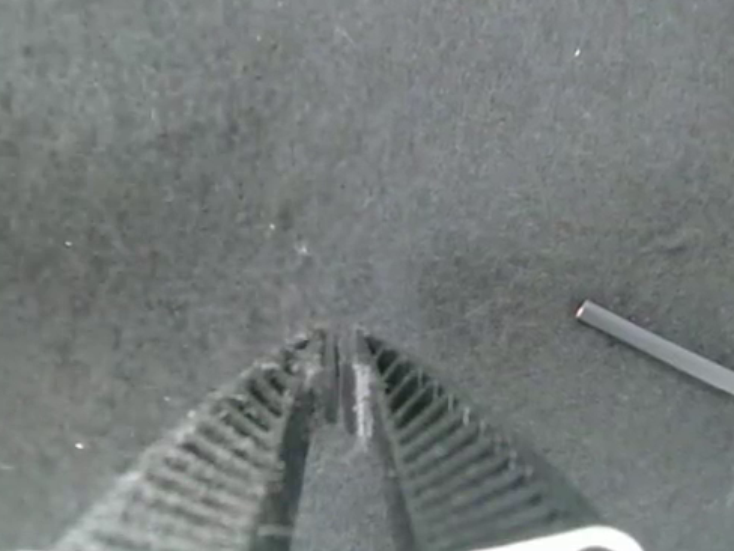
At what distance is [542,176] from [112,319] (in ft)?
0.33

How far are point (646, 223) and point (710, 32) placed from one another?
0.04 meters

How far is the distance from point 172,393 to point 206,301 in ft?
0.08

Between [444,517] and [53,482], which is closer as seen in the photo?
[444,517]

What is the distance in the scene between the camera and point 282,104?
14.5cm

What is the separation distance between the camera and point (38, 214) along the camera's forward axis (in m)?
0.15

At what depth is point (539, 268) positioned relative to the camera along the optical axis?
0.15 meters

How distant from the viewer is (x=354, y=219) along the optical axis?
0.15 meters

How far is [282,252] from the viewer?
15.1 cm

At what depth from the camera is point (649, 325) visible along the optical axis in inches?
5.96

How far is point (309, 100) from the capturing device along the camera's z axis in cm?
14.4

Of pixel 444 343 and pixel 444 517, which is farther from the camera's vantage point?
pixel 444 343

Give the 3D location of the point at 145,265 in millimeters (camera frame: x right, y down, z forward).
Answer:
(-49, -2, 153)

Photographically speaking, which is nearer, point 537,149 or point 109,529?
point 109,529

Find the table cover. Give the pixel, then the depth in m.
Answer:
(220,88), 0.144 m

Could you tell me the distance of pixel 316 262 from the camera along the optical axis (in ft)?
0.50

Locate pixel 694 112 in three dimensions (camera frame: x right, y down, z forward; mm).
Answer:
(69, -35, 142)
